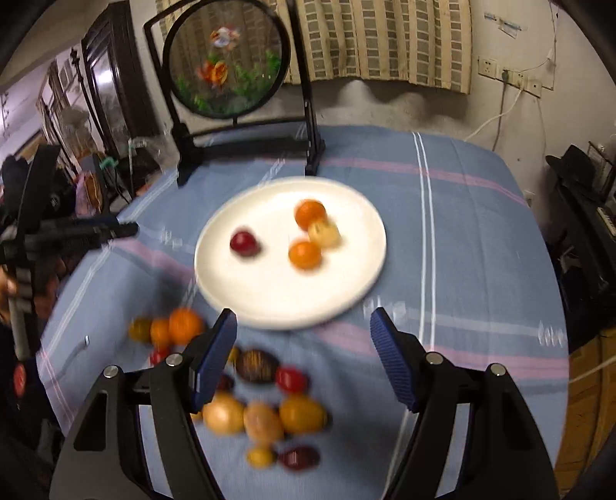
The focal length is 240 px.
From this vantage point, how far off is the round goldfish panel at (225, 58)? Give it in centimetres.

33.1 cm

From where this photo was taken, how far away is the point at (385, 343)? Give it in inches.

3.7 in

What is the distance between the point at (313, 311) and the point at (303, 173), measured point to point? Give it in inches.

12.1 in

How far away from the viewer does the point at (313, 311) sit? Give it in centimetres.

24.7 cm

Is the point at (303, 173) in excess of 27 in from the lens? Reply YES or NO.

NO

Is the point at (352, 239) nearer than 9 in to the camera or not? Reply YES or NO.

NO

